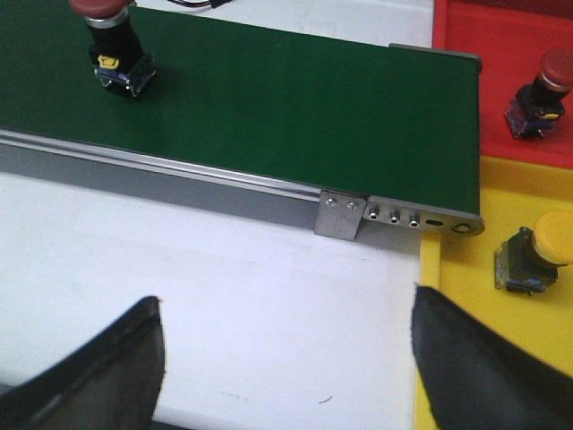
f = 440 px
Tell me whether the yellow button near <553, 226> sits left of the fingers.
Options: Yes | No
No
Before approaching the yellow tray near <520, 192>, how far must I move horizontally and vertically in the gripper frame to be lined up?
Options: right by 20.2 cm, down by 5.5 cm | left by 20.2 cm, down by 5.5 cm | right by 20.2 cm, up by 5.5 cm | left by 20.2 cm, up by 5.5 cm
right by 20.2 cm, down by 5.5 cm
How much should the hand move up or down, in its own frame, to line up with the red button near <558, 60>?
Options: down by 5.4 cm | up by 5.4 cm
up by 5.4 cm
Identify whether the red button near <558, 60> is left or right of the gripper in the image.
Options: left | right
right
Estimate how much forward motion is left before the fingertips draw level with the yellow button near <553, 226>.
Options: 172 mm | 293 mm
172 mm
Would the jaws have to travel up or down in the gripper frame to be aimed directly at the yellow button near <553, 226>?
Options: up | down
down
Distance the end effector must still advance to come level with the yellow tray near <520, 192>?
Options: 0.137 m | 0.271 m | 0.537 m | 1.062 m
0.271 m
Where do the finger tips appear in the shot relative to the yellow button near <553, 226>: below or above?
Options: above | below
below
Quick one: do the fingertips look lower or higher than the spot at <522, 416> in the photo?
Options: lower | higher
higher
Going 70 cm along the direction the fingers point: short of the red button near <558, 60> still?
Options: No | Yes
No
